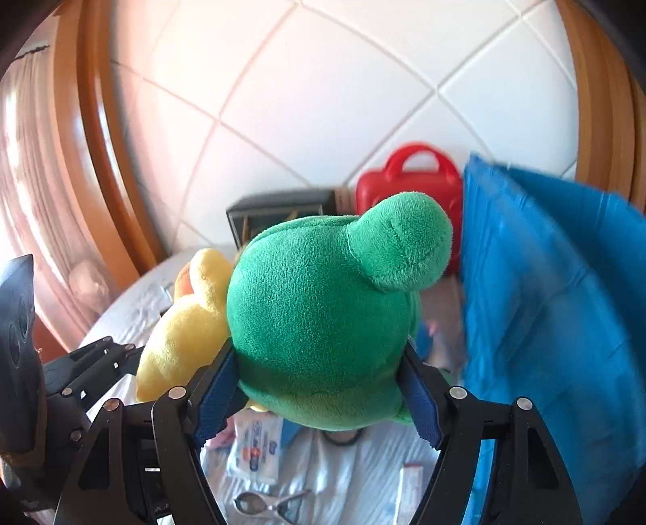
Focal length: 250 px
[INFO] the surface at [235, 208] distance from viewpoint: 67.8 cm
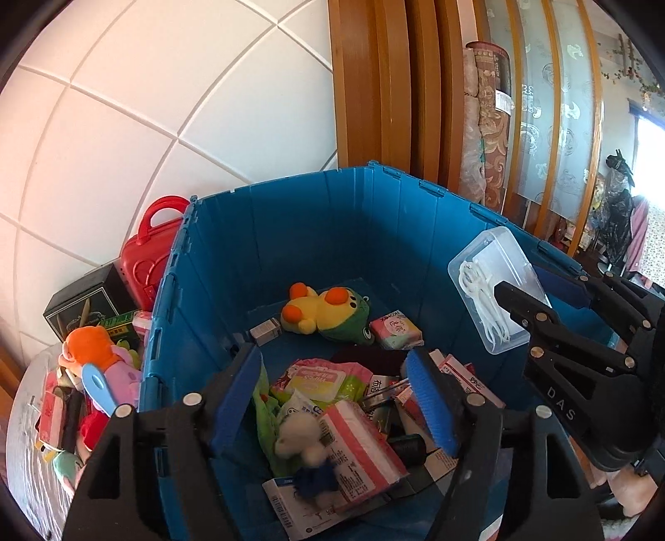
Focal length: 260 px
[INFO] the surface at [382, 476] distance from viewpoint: 19.8 cm
